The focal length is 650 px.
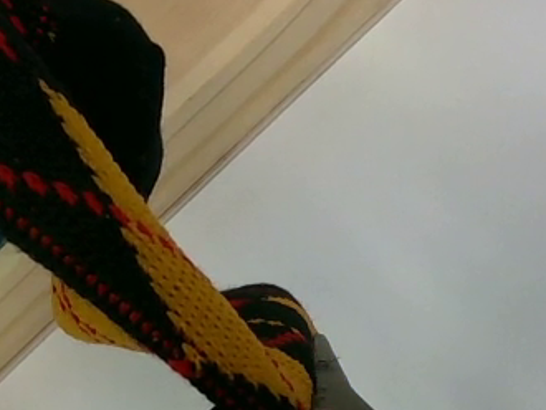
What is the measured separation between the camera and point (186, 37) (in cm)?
43.1

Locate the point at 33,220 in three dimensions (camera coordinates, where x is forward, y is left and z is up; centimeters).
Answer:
(7.2, 2.6, -0.2)

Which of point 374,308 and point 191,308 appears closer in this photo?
point 191,308

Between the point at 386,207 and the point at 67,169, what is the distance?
25.1 cm

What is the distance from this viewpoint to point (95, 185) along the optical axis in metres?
0.07

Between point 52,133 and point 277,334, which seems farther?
point 277,334

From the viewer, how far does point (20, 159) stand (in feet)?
0.23

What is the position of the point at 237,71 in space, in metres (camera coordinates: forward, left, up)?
(0.338, 0.018, 0.067)

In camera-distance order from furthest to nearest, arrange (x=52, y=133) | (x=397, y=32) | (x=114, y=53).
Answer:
(x=397, y=32) → (x=114, y=53) → (x=52, y=133)

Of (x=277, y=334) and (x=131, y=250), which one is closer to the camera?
(x=131, y=250)

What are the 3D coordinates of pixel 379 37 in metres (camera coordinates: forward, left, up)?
(0.370, -0.060, 0.093)

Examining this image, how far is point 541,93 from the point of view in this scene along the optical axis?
30.9 centimetres

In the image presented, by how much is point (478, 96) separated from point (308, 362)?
0.783 ft

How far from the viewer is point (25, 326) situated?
1.129 ft

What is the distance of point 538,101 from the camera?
1.010 feet

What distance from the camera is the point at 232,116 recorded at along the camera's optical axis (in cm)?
35.1

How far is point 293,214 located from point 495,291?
0.359ft

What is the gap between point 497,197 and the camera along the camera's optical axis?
29.1cm

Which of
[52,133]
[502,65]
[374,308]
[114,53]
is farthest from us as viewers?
[502,65]

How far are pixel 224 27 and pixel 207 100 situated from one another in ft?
0.34

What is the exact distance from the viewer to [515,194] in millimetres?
288

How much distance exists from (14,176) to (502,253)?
24.3cm

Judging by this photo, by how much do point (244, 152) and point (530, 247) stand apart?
0.538ft
